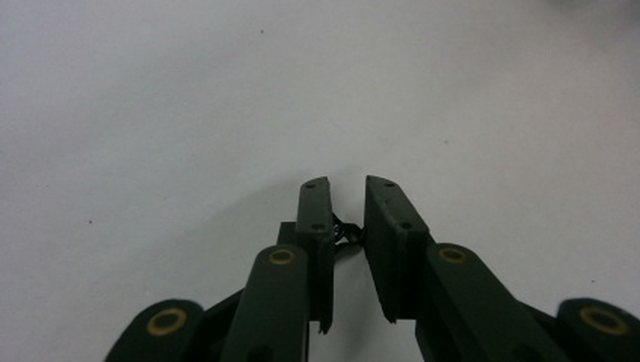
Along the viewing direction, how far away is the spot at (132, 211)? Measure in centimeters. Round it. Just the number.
11
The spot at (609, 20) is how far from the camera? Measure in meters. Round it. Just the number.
0.16
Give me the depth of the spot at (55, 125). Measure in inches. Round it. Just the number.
4
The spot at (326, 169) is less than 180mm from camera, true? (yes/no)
Yes
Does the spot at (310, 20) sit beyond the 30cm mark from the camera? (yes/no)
No
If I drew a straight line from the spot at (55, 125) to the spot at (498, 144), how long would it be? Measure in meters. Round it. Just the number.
0.16
